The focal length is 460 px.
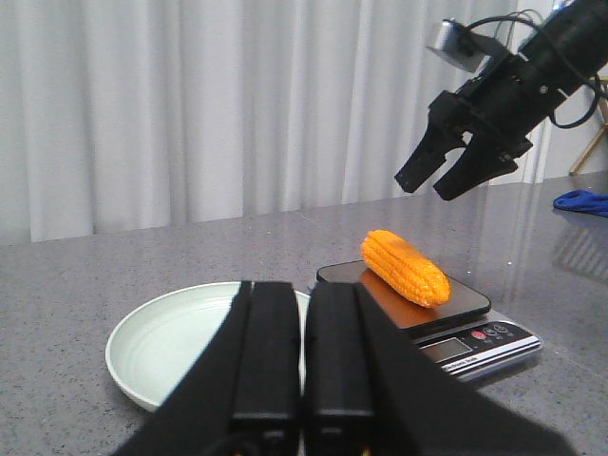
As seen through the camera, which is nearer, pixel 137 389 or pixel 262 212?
pixel 137 389

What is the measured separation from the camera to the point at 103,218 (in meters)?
0.714

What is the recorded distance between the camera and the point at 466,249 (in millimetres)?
697

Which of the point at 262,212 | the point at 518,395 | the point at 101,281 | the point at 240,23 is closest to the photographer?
the point at 518,395

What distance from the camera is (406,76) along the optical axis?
925 mm

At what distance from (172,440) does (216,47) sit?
72.3 centimetres

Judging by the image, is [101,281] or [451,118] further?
[101,281]

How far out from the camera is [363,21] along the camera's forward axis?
2.773 feet

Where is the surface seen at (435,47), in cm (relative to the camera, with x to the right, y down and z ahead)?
(11.9, -14.5, 42.6)

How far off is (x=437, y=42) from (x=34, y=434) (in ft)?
1.450

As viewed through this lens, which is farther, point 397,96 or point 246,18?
point 397,96

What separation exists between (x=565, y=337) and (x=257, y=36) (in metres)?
0.601

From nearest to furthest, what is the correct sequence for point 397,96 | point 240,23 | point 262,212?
1. point 240,23
2. point 262,212
3. point 397,96

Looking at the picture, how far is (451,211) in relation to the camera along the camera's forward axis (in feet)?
2.939

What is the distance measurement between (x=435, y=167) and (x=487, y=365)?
0.585 feet

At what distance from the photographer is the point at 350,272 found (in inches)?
20.38

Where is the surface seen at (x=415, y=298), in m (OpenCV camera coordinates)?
(0.104, 0.086, 0.436)

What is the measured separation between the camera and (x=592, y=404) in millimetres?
371

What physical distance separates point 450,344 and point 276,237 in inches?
14.38

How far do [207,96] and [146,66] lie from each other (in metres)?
0.099

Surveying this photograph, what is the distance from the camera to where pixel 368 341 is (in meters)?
0.088

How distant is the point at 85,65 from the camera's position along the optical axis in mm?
642

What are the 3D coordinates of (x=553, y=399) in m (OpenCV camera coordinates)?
(0.199, 0.154, 0.375)
